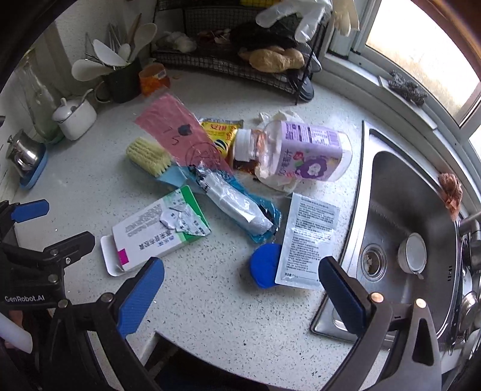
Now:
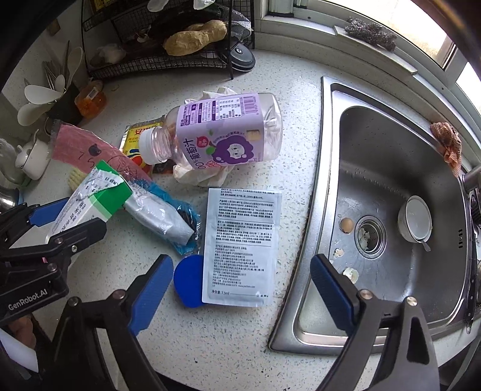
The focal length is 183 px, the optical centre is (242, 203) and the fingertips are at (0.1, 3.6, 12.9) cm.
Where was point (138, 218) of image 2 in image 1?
[221, 204]
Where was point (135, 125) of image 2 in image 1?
[209, 119]
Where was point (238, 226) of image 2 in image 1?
[310, 225]
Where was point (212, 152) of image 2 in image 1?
[299, 165]
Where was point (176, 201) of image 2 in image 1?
[256, 196]
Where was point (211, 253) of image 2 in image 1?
[289, 243]
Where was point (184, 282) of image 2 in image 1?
[259, 266]
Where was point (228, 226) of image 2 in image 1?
[303, 224]
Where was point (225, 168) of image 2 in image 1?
[297, 180]
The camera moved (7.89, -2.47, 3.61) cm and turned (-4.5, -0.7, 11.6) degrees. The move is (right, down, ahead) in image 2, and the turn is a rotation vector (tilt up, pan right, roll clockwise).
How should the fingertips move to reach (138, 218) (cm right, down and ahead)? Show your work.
Same point in image 1: (221, 204)
Lens distortion: too large to triangulate
Depth ≈ 15.7 cm
Right of the camera ≈ -10.0 cm
Down from the camera ≈ 1.4 cm
From the fingertips = (right, down, depth) - fingertips = (-10.0, 1.4, 15.7) - (0.1, 3.6, 12.9) = (-10.1, -2.2, 2.8) cm
Between the fingers? no
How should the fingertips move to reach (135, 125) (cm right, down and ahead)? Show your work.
Same point in image 1: (209, 119)
Lens distortion: too large to triangulate
Depth ≈ 20.9 cm
Right of the camera ≈ -15.1 cm
Down from the camera ≈ -11.1 cm
From the fingertips = (right, down, depth) - fingertips = (-15.1, -11.1, 20.9) - (0.1, 3.6, 12.9) = (-15.2, -14.7, 8.0) cm
Between the fingers? no
